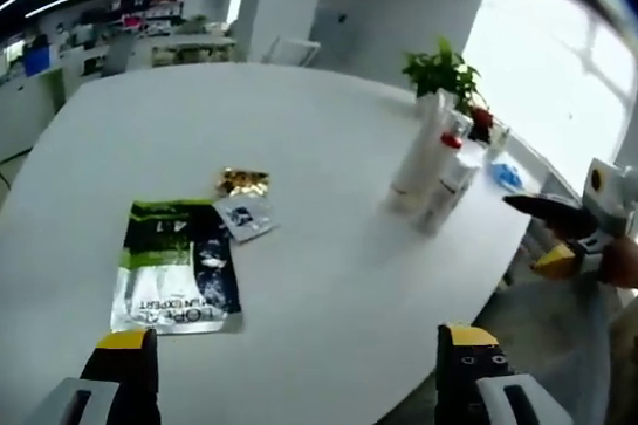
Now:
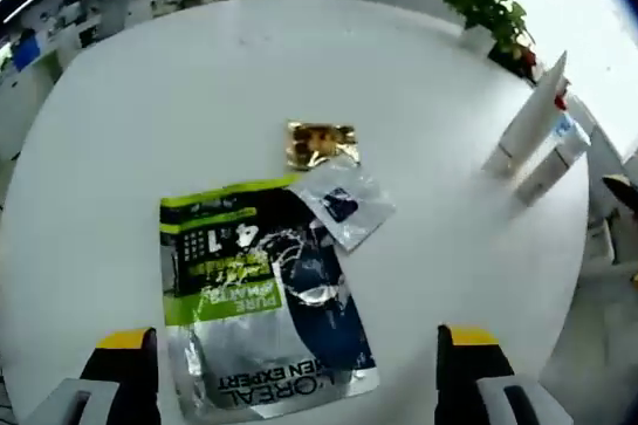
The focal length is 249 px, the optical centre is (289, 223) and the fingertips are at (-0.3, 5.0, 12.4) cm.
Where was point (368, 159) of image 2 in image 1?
[275, 194]
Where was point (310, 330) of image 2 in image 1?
[204, 282]
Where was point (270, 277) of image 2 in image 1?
[186, 249]
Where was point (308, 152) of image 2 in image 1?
[232, 187]
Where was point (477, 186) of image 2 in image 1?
[369, 216]
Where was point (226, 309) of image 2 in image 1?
[157, 262]
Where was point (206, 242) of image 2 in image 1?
[155, 227]
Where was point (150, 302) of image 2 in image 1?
[111, 254]
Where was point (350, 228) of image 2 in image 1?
[244, 230]
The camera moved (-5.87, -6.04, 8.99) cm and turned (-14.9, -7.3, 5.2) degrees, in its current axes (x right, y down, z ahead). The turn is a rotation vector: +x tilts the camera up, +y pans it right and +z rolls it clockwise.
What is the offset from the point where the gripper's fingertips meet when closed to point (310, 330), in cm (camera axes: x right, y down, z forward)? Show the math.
Same point in image 1: (204, 282)
Lens distortion: small
Corrected for the turn = (204, 282) rotated by (14.9, 7.3, -5.2) degrees = (243, 221)
Shift in y = 221 - 330 = -109 px
Pixels from centre = 221 - 223 = -2 px
Depth = (focal length × move down - pixels from centre × move ahead) / shift = (249 × (-6.04) - (-2) × 8.99) / (-109) = (-1503.96 - (-17.98)) / (-109) = -1485.98 / (-109) = 13.6 cm
Right of the camera ≈ 1.3 cm
Down from the camera ≈ 6.3 cm
From the fingertips = (right, down, depth) - fingertips = (1.3, 6.3, 13.6) - (-0.3, 5.0, 12.4) = (1.6, 1.3, 1.2) cm
Between the fingers? maybe
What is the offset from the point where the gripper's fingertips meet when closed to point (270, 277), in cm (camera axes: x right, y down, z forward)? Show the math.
Same point in image 1: (186, 249)
Lens distortion: small
Corrected for the turn = (186, 249) rotated by (14.9, 7.3, -5.2) degrees = (221, 192)
Shift in y = 192 - 277 = -85 px
Pixels from centre = 192 - 223 = -31 px
Depth = (focal length × move down - pixels from centre × move ahead) / shift = (249 × (-6.04) - (-31) × 8.99) / (-85) = (-1503.96 - (-278.69)) / (-85) = -1225.27 / (-85) = 14.4 cm
Right of the camera = (x - centre x) × depth / focal length = (270 - 289) × 14.4 / 249 = -1.1 cm
Down from the camera = (y - centre y) × depth / focal length = (277 - 223) × 14.4 / 249 = 3.1 cm
From the fingertips = (right, down, depth) - fingertips = (-1.1, 3.1, 14.4) - (-0.3, 5.0, 12.4) = (-0.8, -1.9, 2.0) cm
Between the fingers? no
